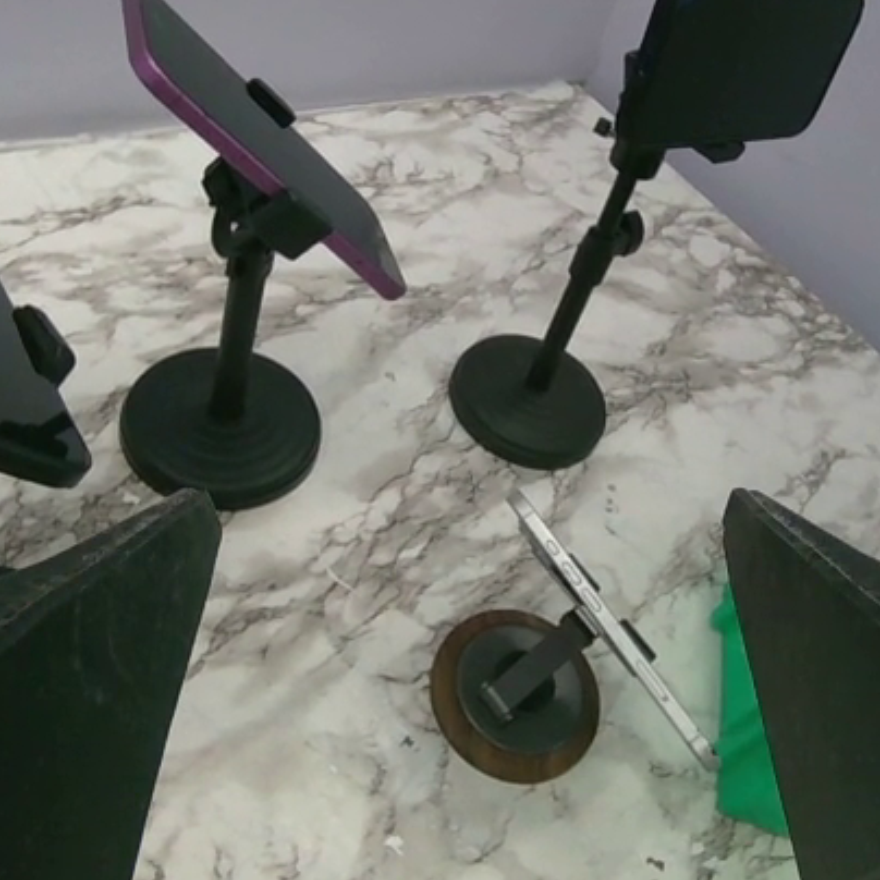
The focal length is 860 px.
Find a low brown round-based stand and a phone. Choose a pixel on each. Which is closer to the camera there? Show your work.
Low brown round-based stand: pixel (552, 730), depth ≈ 43.7 cm
Phone: pixel (236, 118), depth ≈ 31.3 cm
Depths: 31.3 < 43.7
Closer: phone
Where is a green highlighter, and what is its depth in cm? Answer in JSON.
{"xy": [750, 796], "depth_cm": 42.9}
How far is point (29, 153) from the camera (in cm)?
60.4
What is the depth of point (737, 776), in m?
0.44
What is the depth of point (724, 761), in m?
0.44
